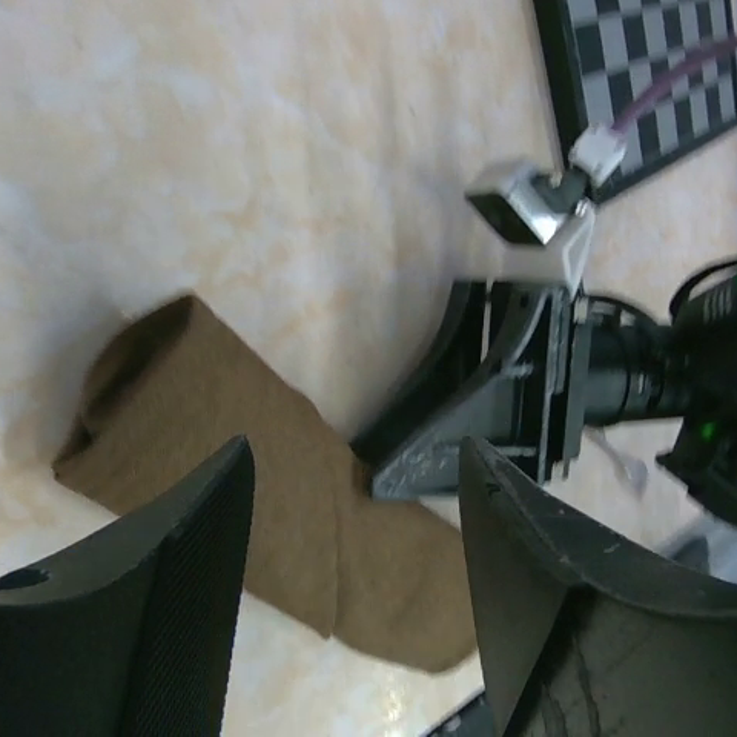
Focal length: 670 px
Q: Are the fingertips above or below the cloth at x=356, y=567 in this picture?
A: above
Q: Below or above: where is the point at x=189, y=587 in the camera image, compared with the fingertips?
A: below
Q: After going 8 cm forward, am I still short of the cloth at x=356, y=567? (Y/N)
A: N
